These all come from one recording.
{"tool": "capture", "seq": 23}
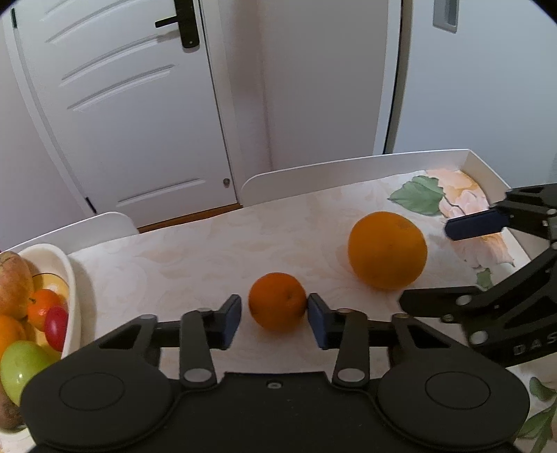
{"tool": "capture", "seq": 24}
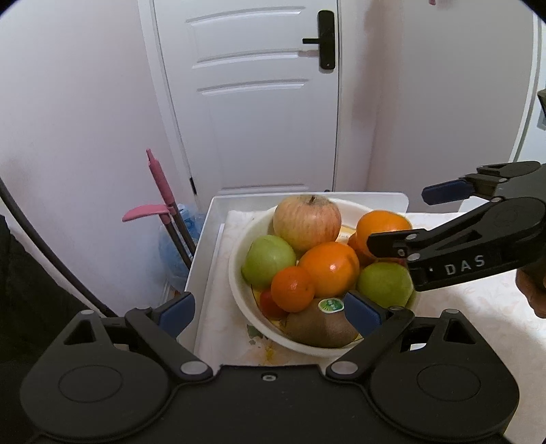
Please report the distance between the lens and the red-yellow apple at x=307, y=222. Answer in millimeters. 246 mm
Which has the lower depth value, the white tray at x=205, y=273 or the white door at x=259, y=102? the white tray
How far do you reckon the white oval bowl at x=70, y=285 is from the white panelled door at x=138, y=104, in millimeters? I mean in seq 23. 964 mm
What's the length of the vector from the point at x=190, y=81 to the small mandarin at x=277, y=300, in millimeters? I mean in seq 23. 992 mm
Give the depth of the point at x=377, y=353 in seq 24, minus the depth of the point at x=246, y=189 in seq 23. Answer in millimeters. -156 mm
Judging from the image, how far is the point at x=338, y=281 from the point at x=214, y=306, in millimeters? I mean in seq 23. 91 mm
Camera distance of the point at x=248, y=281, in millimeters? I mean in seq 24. 246 mm
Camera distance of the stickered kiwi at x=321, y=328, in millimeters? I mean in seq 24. 192 mm
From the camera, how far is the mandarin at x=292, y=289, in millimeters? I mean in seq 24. 192 mm
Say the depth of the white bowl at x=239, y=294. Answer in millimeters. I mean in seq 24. 225 mm
